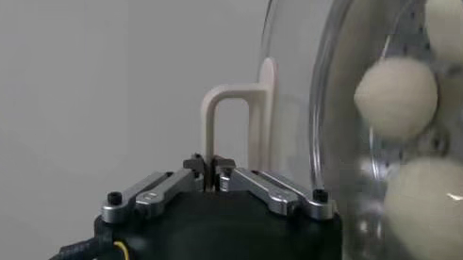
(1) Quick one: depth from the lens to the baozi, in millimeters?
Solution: approximately 272 mm
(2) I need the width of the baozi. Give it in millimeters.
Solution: approximately 74 mm
